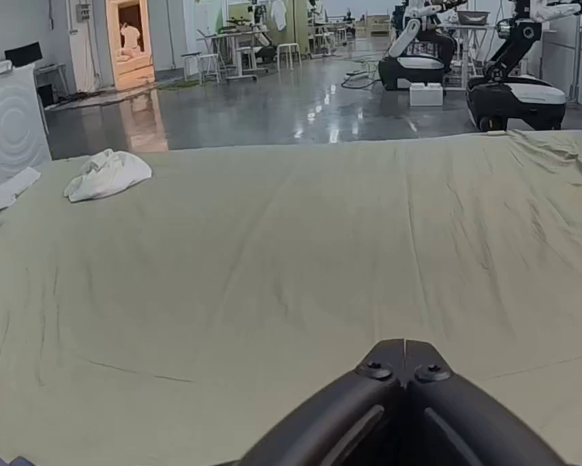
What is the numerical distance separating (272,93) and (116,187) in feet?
12.83

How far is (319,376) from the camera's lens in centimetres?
38.4

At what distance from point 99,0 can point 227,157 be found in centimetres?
738.6

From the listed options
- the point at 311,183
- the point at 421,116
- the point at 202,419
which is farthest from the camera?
the point at 421,116

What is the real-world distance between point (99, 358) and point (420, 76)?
3.81 m

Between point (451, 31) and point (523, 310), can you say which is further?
point (451, 31)

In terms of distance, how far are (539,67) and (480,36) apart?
834mm

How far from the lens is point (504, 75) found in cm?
217.9

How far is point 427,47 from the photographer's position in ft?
12.11

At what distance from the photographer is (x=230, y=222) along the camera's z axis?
0.70 m

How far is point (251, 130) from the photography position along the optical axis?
10.732 ft

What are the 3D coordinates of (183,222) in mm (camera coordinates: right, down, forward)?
(-203, -16, 726)

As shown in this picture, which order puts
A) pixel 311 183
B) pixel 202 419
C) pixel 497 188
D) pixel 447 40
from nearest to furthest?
1. pixel 202 419
2. pixel 497 188
3. pixel 311 183
4. pixel 447 40

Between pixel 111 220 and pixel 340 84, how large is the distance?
4.18m

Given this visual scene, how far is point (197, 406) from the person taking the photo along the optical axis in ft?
1.22

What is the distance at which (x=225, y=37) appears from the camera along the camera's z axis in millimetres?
6153

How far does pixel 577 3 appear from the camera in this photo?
5.242ft

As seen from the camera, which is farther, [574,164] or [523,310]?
[574,164]

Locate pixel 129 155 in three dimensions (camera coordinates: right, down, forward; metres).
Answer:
(-0.463, -0.196, 1.036)

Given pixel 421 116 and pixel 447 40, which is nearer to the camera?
pixel 421 116

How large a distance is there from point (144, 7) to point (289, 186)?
7.30m

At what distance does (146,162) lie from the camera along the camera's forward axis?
110.8 centimetres

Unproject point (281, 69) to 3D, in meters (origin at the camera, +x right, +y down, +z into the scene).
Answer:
(-0.252, -2.563, 5.878)
